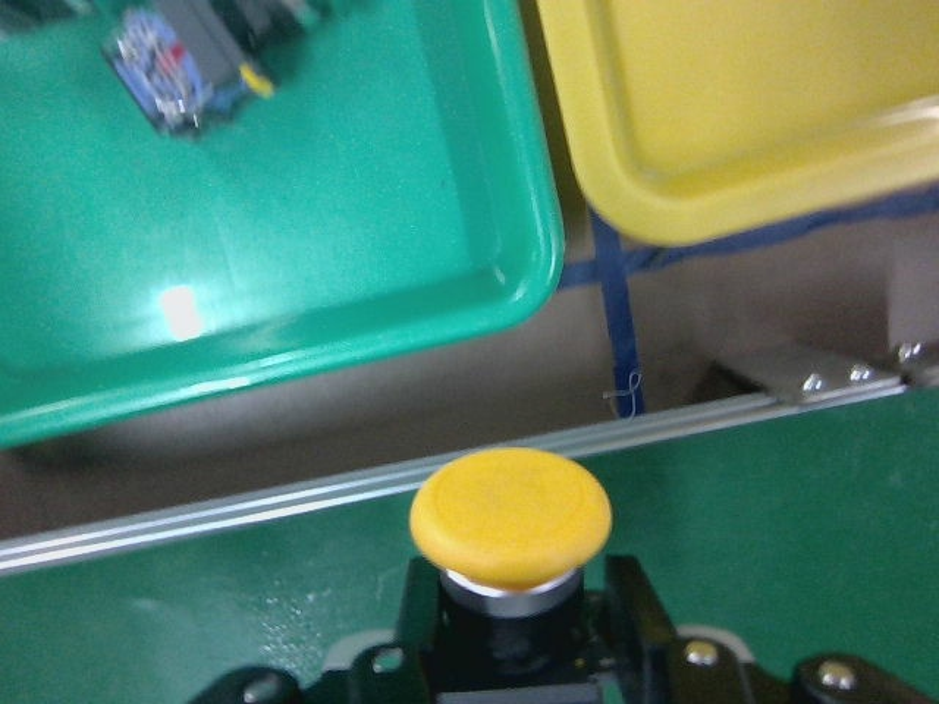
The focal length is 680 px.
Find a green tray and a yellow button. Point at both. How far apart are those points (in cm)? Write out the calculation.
Green tray: pixel (370, 216), depth ~ 26.1 cm
Yellow button: pixel (514, 517), depth ~ 14.3 cm
Offset in the image plane ~ 9.9 cm
Depth offset = 26.1 - 14.3 = 11.8 cm
Distance = sqrt(offset in the image plane**2 + depth offset**2) = sqrt(9.9**2 + 11.8**2) = 15.4 cm
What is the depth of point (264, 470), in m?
0.283
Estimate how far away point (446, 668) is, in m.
0.135
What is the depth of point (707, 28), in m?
0.246
